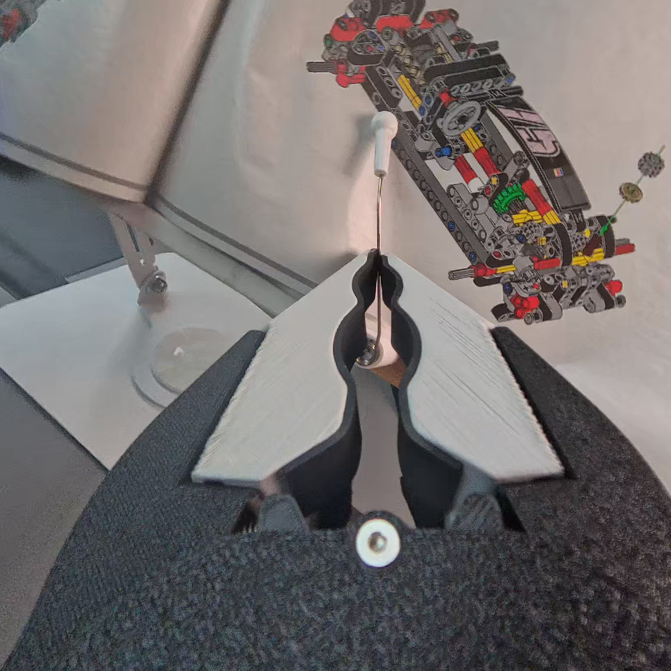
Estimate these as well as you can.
- What is the depth value of the spot at pixel (632, 72) in inches? No need to be exact.
= 4
- Which is closer to where the photo was taken from, the spot at pixel (458, 496) or the spot at pixel (41, 286)?
= spot at pixel (458, 496)
- how far apart the spot at pixel (458, 496) and the spot at pixel (632, 72)
(in inches) No need to be exact.
= 6
- Which one is closer to the lens, the spot at pixel (517, 595) or the spot at pixel (422, 481), in this image?
= spot at pixel (517, 595)
- Please tell me the depth of the spot at pixel (601, 83) as seen from the camera. (in inches) No need to be exact.
= 4
- The spot at pixel (167, 107) — depth in inches? No need to be exact.
= 6
- Taking depth into account, what's the distance between the spot at pixel (517, 595) and the spot at pixel (167, 107) in inches? No need to be exact.
= 7
